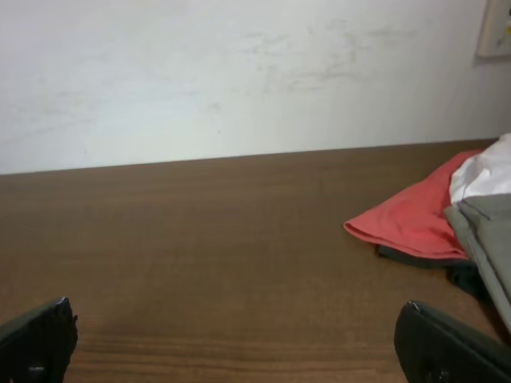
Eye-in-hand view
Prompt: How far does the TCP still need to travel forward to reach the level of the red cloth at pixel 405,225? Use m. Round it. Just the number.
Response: 0.28

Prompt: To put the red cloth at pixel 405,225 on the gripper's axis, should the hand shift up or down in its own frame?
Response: down

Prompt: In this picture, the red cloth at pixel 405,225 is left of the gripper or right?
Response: right

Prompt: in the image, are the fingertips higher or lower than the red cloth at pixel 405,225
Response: lower

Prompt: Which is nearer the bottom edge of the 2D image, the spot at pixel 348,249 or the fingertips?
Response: the fingertips

